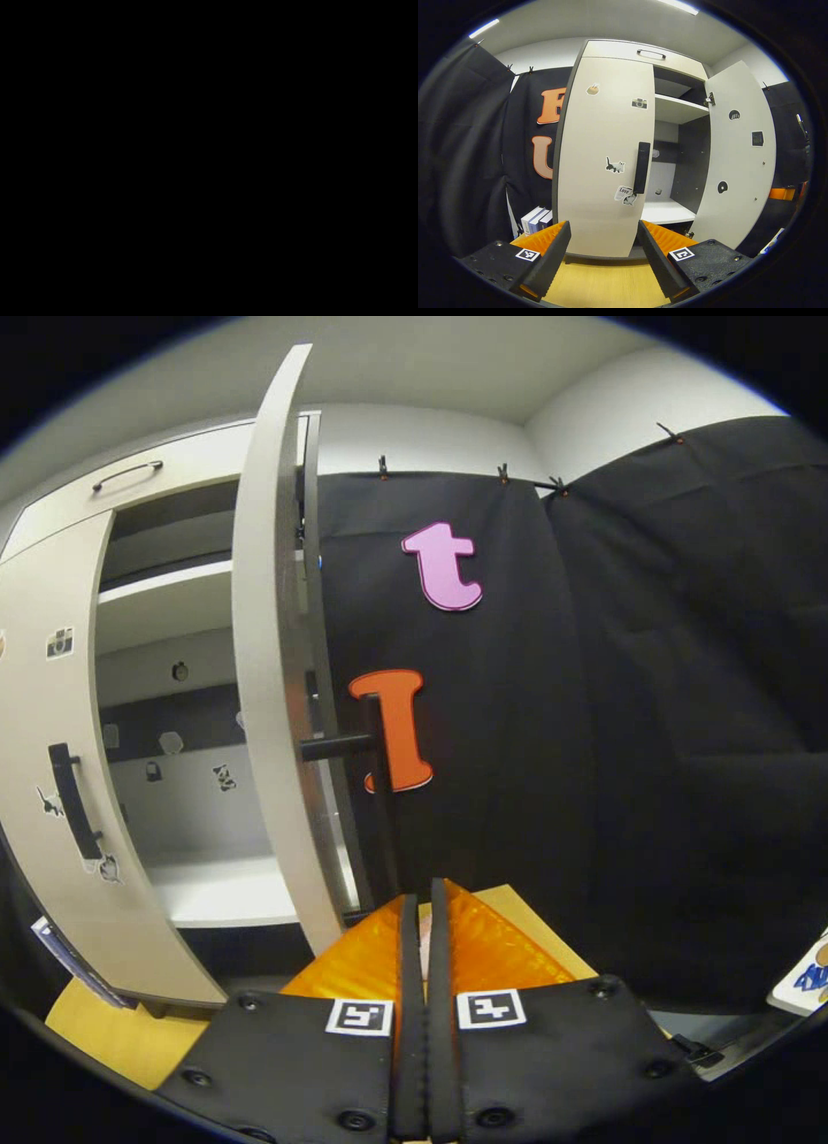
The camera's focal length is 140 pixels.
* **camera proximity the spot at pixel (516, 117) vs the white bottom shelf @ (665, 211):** The white bottom shelf @ (665, 211)
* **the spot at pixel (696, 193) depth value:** 50 centimeters
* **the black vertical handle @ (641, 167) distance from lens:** 35 centimeters
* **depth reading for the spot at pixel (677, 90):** 58 centimeters
